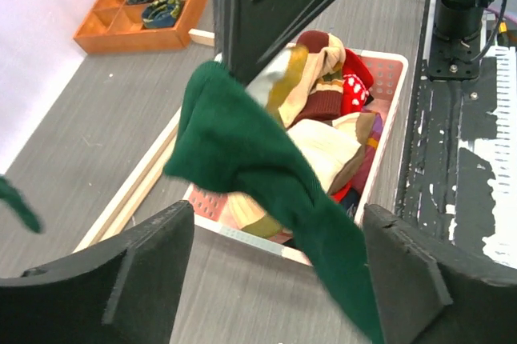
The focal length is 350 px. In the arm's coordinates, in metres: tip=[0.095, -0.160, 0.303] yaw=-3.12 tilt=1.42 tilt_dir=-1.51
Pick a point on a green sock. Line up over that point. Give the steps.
Green sock: at (237, 155)
Where the gripper would land: (277, 209)
Offset right in the picture ~ -0.011 m
Offset up in the picture ~ 0.014 m
Picture right, in the arm's axes = (cos(yaw), sin(yaw)) = (cos(-3.12), sin(-3.12)) = (-1.000, -0.022)
Picture up, in the arm's axes = (-sin(yaw), cos(yaw)) = (0.022, -1.000)
Move = offset right * picture right + offset up * picture up = -0.011 * (-1.000, -0.022) + 0.014 * (0.022, -1.000) = (0.011, -0.014) m
Goal = tip + move = (0.095, -0.160) + (0.011, -0.014) = (0.106, -0.174) m
Distance to move = sqrt(0.011**2 + (-0.014)**2) = 0.018 m
Lined up before the move (within 0.02 m)? 0.018 < 0.02, so yes
